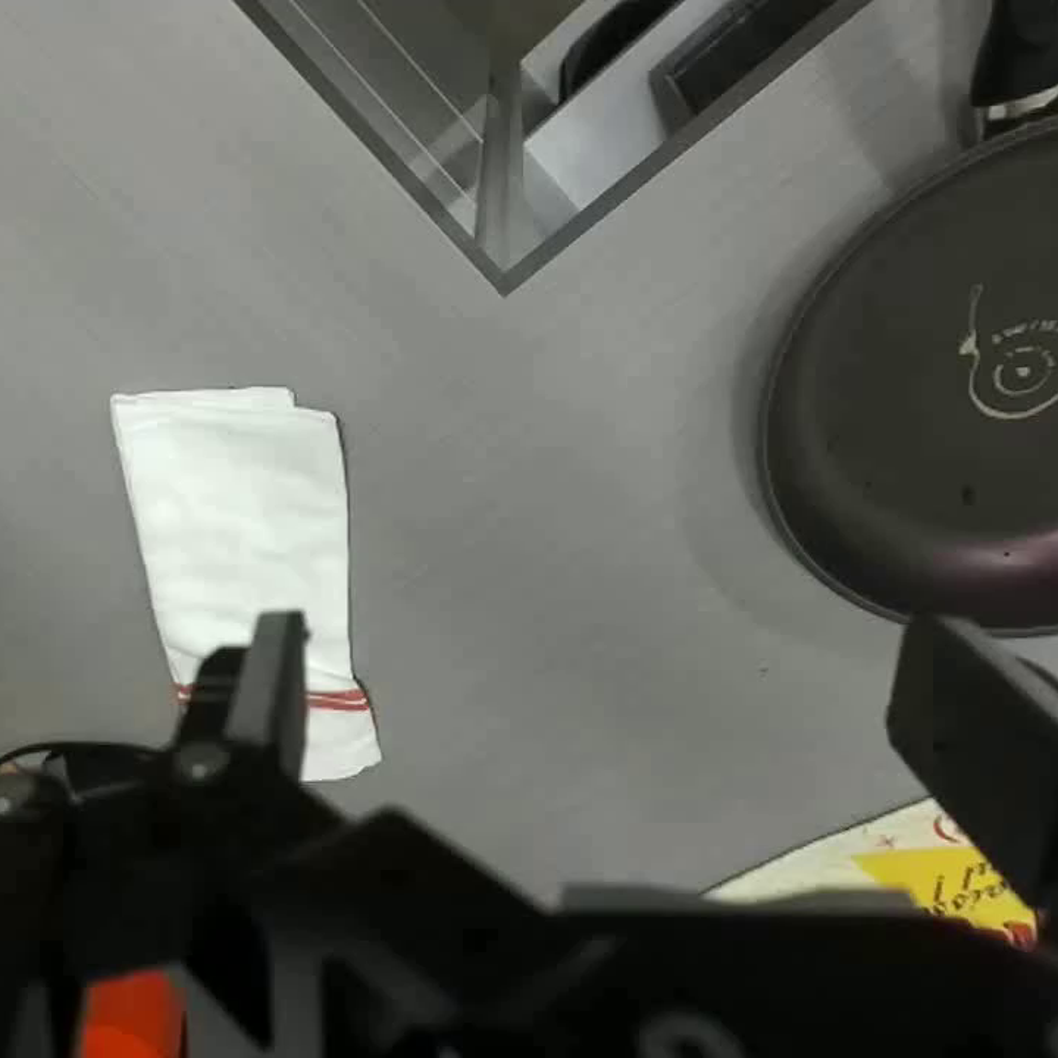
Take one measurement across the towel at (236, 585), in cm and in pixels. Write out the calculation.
Actual span ≈ 15.1 cm
Edge pixels: (152, 596), (348, 571)
Span in the image = √((348 − 152)² + (596 − 571)²) = 198 px
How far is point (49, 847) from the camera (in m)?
0.099
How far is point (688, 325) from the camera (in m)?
0.646
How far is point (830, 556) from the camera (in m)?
0.681
